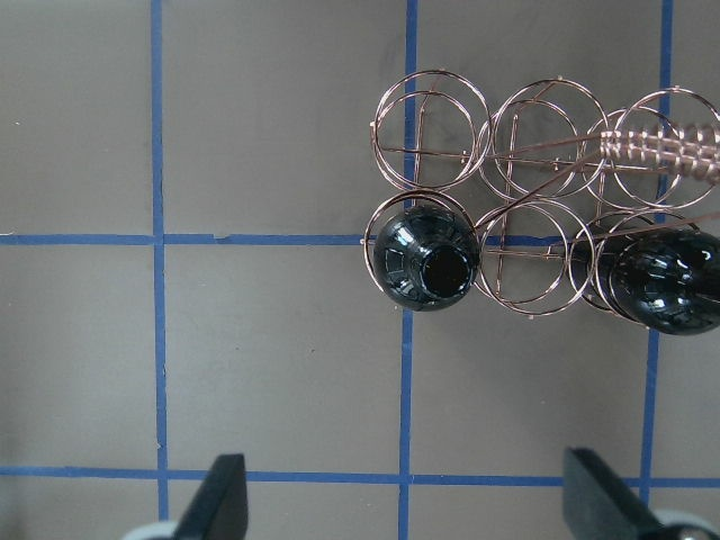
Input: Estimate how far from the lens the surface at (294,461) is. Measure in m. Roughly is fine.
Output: 0.52 m
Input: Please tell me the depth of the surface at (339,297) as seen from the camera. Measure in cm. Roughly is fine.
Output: 51 cm
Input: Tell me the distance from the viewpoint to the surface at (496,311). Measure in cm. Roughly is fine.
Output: 51 cm
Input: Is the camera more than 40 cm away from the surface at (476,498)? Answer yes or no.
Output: Yes
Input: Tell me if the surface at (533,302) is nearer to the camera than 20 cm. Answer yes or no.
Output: No
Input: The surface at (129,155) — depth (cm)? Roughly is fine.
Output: 50 cm
